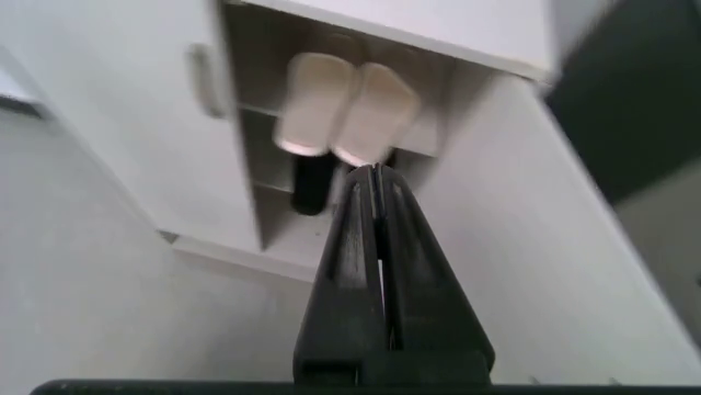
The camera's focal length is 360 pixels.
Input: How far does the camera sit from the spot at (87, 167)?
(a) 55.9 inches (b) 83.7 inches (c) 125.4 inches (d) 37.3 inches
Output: d
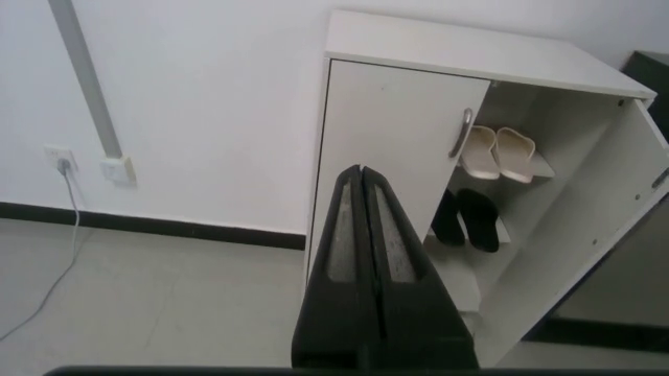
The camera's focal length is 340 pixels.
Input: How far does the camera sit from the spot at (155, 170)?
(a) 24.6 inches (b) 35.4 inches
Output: b
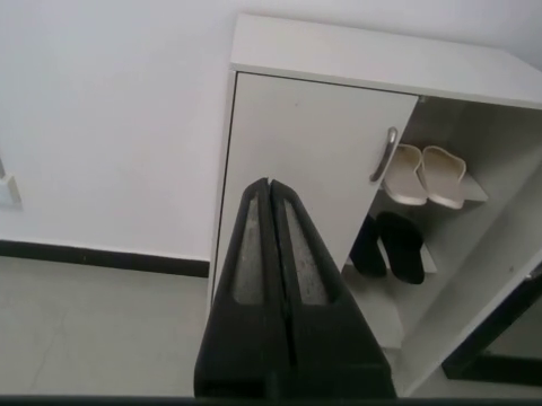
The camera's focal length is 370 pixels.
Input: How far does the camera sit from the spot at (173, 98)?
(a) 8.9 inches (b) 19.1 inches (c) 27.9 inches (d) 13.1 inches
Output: c
